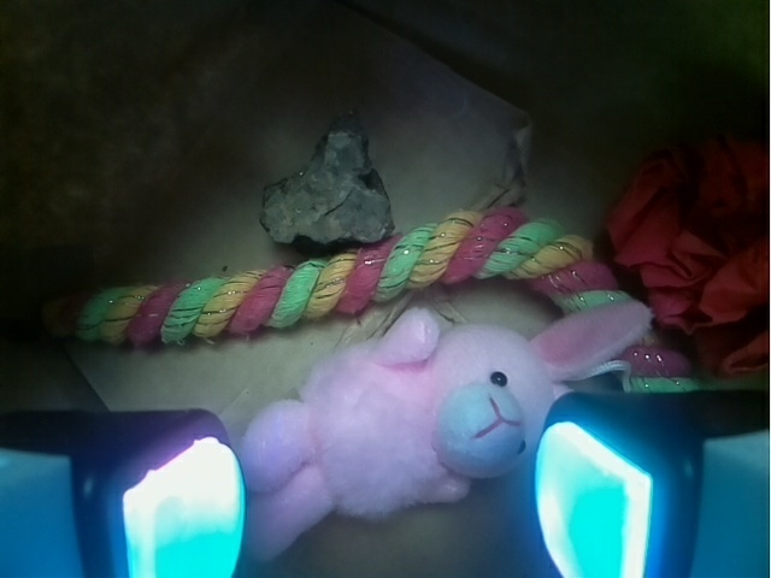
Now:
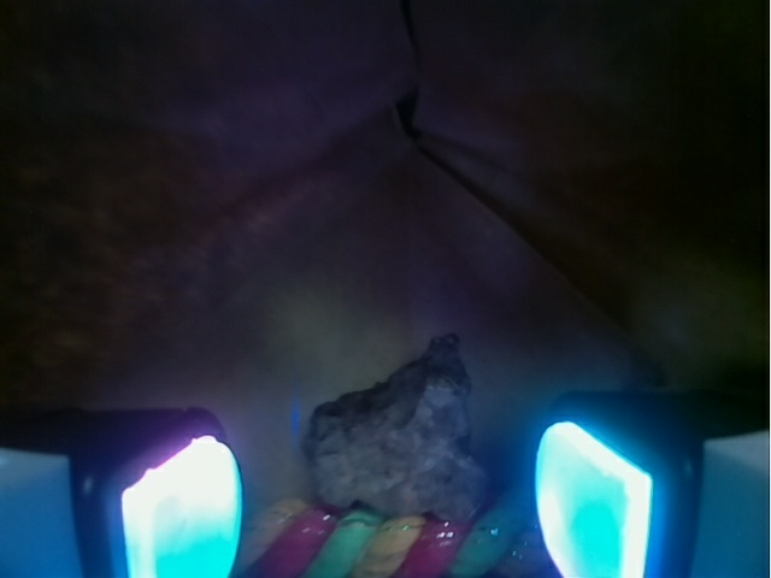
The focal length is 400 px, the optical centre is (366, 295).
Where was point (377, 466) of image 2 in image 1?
[306, 205]
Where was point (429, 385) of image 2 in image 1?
[330, 134]
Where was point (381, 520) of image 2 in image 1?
[324, 260]
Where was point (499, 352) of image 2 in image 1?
[410, 143]
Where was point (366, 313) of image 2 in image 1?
[302, 136]
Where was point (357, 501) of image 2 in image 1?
[297, 236]
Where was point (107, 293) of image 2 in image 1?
[96, 147]
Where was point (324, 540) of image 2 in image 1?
[285, 281]
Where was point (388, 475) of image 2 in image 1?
[315, 209]
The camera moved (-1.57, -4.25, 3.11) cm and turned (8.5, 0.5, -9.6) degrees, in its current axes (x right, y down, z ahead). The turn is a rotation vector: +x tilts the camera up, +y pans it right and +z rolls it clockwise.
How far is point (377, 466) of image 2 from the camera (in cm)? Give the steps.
In image 1: (306, 205)
Lens distortion: small
With the camera's turn undone = (306, 205) rotated by (-8.5, -0.5, 9.6) degrees = (315, 257)
Parallax in y = 257 - 466 = -209 px
Pixels from centre = 257 - 295 = -38 px
Depth = (focal length × move down - pixels from centre × move ahead) / parallax = (400 × (-4.25) - (-38) × 3.11) / (-209) = (-1700 - (-118.18)) / (-209) = -1581.82 / (-209) = 7.6 cm
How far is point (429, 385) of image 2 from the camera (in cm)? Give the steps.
In image 1: (330, 134)
Lens distortion: small
With the camera's turn undone = (330, 134) rotated by (-8.5, -0.5, 9.6) degrees = (350, 195)
Parallax in y = 195 - 385 = -190 px
Pixels from centre = 195 - 295 = -100 px
Depth = (focal length × move down - pixels from centre × move ahead) / parallax = (400 × (-4.25) - (-100) × 3.11) / (-190) = (-1700 - (-311)) / (-190) = -1389 / (-190) = 7.3 cm
